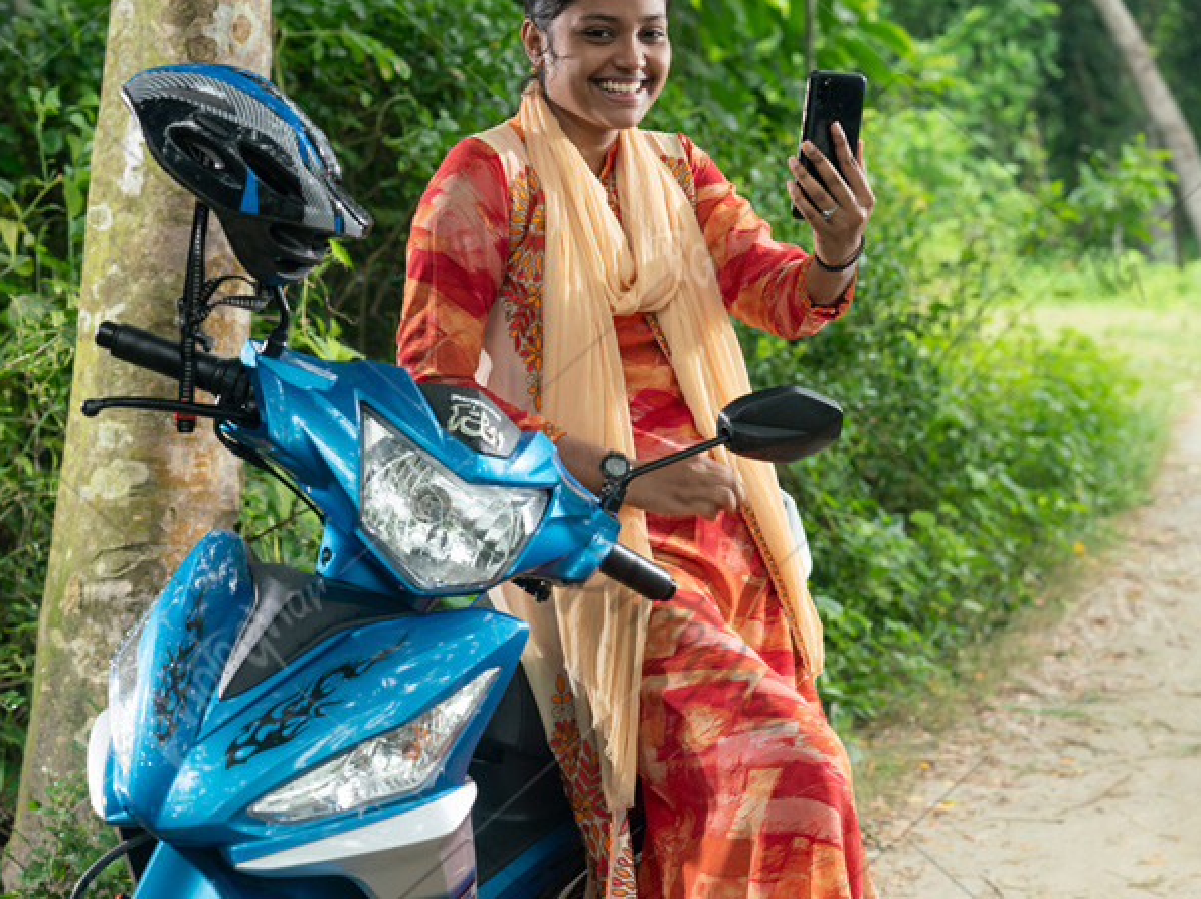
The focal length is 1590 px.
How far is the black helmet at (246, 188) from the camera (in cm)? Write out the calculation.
Opposite edges: (158, 66), (321, 262)
True span ~ 27.8 cm
Span in the image = sqrt((321 - 158)**2 + (262 - 66)**2) = 255 px
Distance from the camera = focal length * true span / span in the image = 1590 * 27.8 / 255 = 173.3 cm
